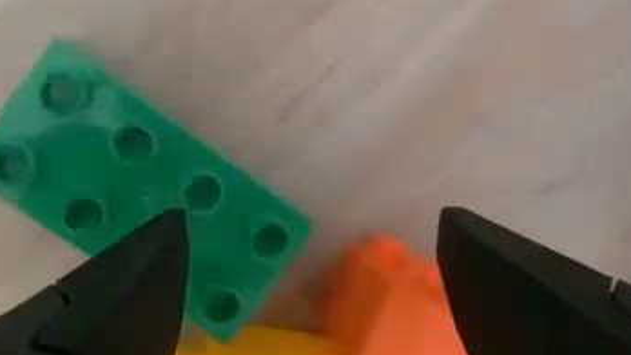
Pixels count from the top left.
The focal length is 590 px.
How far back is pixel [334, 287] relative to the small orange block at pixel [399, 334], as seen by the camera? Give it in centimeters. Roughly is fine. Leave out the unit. 2
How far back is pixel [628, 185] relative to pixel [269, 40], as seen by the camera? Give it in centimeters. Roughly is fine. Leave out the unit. 3
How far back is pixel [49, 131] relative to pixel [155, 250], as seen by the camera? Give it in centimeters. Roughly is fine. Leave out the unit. 3
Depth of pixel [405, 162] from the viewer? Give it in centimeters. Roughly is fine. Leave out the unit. 16
